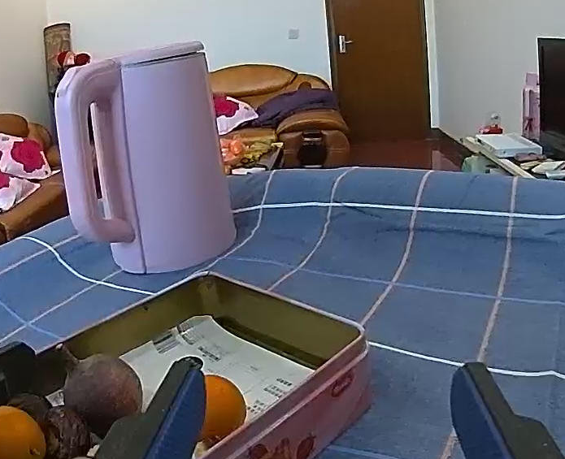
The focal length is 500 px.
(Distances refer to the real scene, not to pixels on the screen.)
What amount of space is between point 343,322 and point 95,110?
300 millimetres

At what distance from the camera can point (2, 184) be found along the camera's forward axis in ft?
7.830

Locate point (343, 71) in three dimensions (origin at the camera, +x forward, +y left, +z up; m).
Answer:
(4.246, -0.523, 1.396)

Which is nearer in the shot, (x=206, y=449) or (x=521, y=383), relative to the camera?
(x=206, y=449)

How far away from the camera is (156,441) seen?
0.288 feet

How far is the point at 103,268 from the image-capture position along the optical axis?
0.505 m

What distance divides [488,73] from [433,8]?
140.9 cm

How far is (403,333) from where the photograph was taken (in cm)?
33.6

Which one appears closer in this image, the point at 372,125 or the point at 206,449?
the point at 206,449

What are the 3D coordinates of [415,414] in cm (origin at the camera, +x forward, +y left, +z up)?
(25.8, -7.3, -10.3)

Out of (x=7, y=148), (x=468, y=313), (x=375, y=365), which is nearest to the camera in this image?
(x=375, y=365)

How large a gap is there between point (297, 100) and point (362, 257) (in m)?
3.315

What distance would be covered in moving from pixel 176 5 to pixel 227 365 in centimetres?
435.7

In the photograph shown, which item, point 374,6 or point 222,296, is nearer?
point 222,296

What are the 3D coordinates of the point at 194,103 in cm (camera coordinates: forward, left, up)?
(46.1, 8.4, 11.9)

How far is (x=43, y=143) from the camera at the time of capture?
11.249ft

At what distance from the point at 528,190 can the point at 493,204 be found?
0.037m

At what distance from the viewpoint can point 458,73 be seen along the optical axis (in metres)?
3.592

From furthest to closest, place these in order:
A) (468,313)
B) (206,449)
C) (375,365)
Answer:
(468,313) → (375,365) → (206,449)

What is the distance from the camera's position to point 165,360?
33.3 centimetres

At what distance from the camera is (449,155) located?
151.82 inches

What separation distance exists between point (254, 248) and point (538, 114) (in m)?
2.092

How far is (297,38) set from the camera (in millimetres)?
4144
